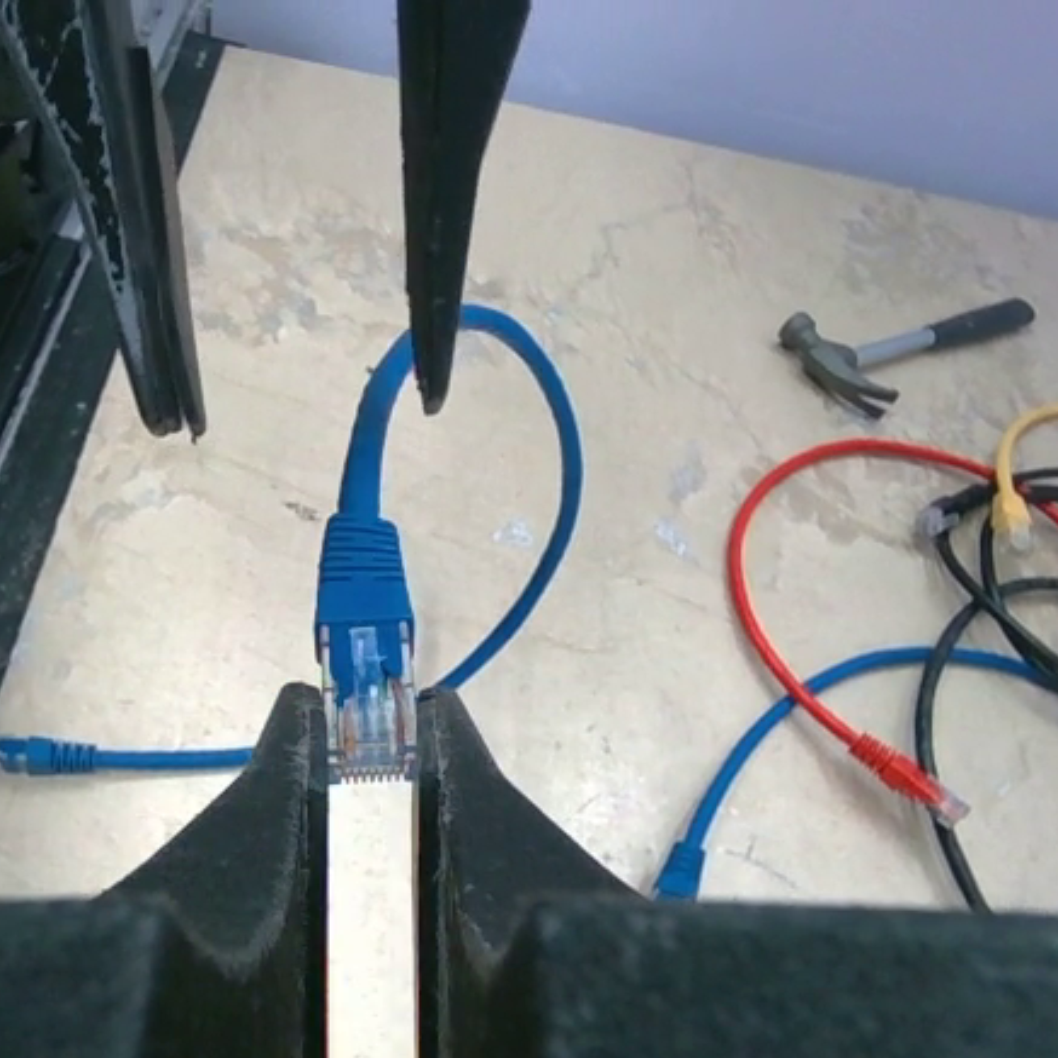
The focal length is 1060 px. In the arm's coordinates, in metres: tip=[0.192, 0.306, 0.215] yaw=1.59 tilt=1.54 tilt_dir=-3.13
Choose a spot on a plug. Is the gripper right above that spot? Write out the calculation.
Plug: pixel (364, 591)
Where the gripper would land: (373, 781)
Offset right in the image ≈ -0.006 m
Offset up in the image ≈ 0.014 m
Image right, in the arm's axes = (cos(yaw), sin(yaw)) = (cos(1.59), sin(1.59)) = (-0.019, 1.000)
Image up, in the arm's axes = (-sin(yaw), cos(yaw)) = (-1.000, -0.019)
Move = offset right * image right + offset up * image up = -0.006 * (-0.019, 1.000) + 0.014 * (-1.000, -0.019) = (-0.014, -0.006) m
Goal = tip + move = (0.192, 0.306) + (-0.014, -0.006) = (0.178, 0.300) m
Distance to move = sqrt((-0.014)^2 + (-0.006)^2) = 0.015 m
Lined up (within 0.02 m)? 0.015 < 0.02, so yes
